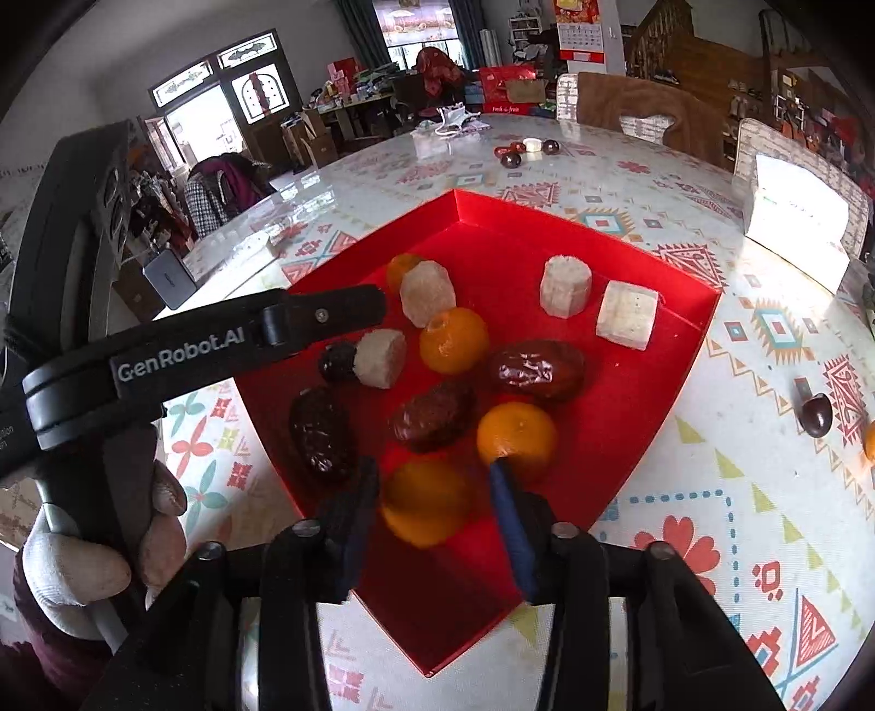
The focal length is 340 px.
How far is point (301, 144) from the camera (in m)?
3.283
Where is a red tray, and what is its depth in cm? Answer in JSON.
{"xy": [436, 601], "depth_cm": 11.6}
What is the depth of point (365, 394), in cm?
18.7
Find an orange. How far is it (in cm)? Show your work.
Location: (454, 339)
Edges: (426, 365), (480, 317)
Size in the image = sqrt((480 - 426)^2 + (365 - 317)^2) = 72 px
Real size: about 3.6 cm
Depth = focal length * real size / size in the image = 340 * 3.6 / 72 = 17.0 cm
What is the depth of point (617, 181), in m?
0.310
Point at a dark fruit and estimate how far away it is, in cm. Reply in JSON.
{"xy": [338, 356], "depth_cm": 18.2}
